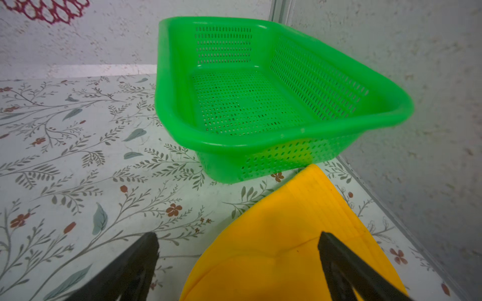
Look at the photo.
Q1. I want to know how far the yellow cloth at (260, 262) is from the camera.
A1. 13.3 centimeters

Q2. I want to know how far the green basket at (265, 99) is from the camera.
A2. 33.9 centimeters

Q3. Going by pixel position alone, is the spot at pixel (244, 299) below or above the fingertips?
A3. below

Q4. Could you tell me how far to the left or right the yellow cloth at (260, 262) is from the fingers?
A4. 1.6 centimeters right

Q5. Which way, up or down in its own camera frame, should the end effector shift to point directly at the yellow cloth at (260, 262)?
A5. down

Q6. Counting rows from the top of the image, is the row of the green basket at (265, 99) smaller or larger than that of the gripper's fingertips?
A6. smaller

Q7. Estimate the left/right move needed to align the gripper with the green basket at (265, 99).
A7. 5.0 centimeters right

